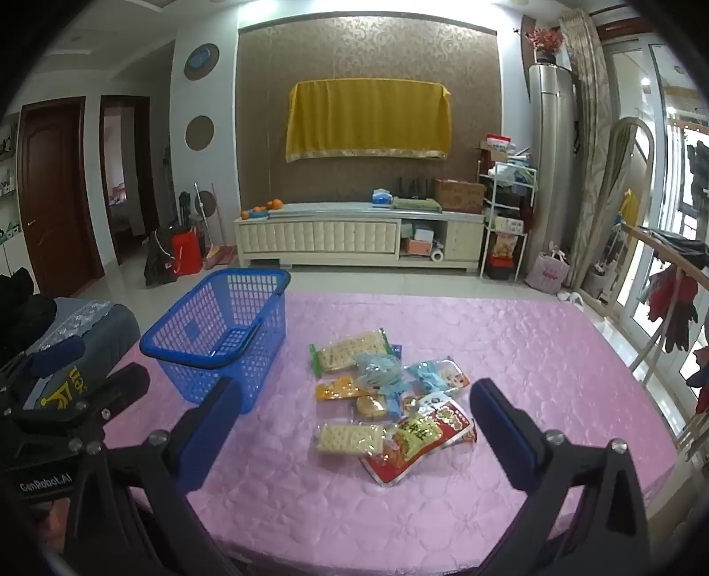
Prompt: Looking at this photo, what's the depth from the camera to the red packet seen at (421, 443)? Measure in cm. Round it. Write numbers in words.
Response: twenty-eight centimetres

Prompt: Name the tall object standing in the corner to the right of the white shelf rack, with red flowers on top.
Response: A silver floor-standing air conditioner

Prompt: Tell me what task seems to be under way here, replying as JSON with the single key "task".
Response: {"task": "putting packaged food into a basket"}

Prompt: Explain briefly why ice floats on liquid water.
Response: Ice floats because it is less dense than liquid water.

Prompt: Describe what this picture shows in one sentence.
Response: Two dark robot arms reach over a pink quilted surface holding a blue basket and a pile of packaged foods, in a living room with a long white cabinet against the far wall.

